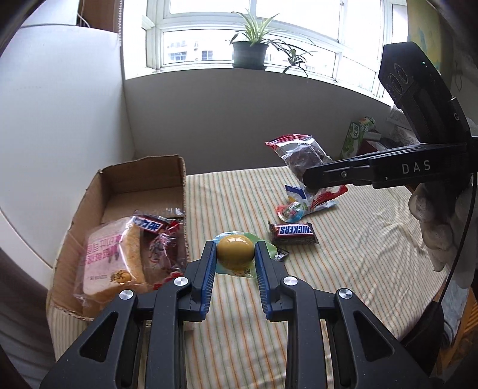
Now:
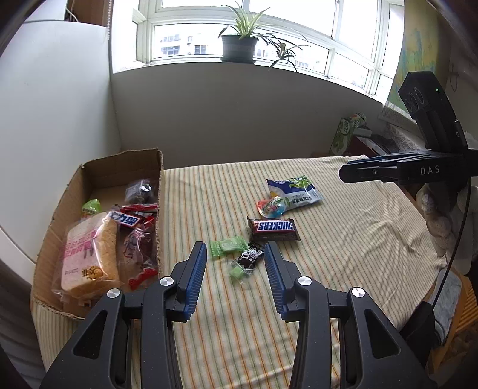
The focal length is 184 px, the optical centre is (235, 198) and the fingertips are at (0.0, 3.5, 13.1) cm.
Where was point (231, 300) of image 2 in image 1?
[256, 301]
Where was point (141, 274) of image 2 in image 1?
[167, 278]
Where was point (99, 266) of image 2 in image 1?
[127, 270]
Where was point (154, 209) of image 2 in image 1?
[178, 215]
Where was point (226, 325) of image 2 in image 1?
[250, 326]
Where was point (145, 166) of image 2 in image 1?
[166, 172]
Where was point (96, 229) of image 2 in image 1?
[121, 233]
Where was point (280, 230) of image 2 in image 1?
[300, 234]
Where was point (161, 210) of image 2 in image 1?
[186, 215]
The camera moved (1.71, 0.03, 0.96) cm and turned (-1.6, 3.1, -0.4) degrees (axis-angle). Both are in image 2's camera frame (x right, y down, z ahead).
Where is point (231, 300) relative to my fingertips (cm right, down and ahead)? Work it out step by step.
Match in image 1: (256, 301)
Lens distortion: too large to triangulate
Depth ≈ 18.3 cm
Right of the camera ≈ -0.4 cm
Down from the camera ≈ 11.3 cm
Offset = (right, down, depth) - fingertips = (-0.4, 11.3, 18.3) - (0.0, 3.5, 13.1) = (-0.4, 7.8, 5.2) cm
Between the fingers? no
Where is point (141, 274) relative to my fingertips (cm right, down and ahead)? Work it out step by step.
Match in image 1: (167, 278)
Lens distortion: too large to triangulate
Depth ≈ 16.2 cm
Right of the camera ≈ -9.8 cm
Down from the camera ≈ 7.8 cm
Offset = (right, down, depth) - fingertips = (-9.8, 7.8, 16.2) - (0.0, 3.5, 13.1) = (-9.8, 4.3, 3.1) cm
Between the fingers? no
